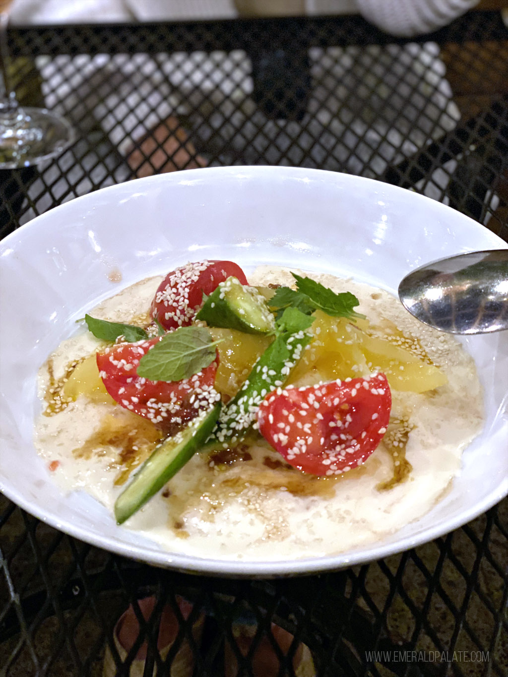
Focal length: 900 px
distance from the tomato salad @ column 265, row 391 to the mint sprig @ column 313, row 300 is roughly 47 mm
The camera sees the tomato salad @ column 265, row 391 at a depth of 366 mm.
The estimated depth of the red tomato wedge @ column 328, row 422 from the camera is 349 mm.
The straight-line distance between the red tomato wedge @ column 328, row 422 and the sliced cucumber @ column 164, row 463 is 65 mm.
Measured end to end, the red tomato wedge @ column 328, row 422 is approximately 50 mm.
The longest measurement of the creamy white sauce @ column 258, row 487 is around 167 mm.
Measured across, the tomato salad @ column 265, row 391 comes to 121 mm.
